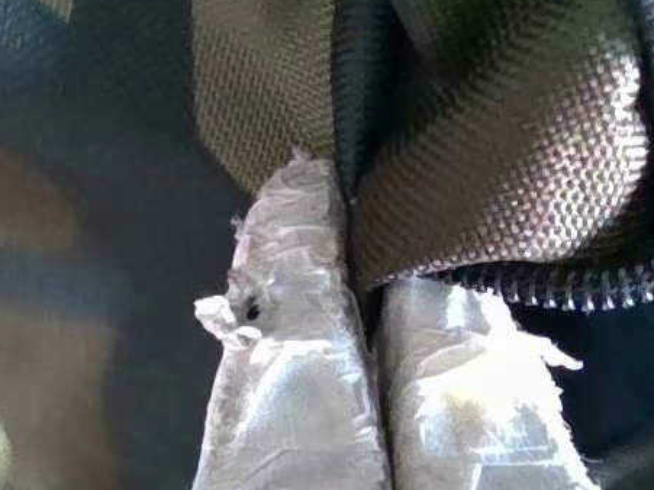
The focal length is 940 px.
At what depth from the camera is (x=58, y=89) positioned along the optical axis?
26.6 centimetres

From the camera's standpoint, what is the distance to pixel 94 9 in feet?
0.805

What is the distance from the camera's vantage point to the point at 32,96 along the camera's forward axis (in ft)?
0.881

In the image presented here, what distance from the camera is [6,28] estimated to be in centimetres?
25.2

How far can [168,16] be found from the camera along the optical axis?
242 millimetres
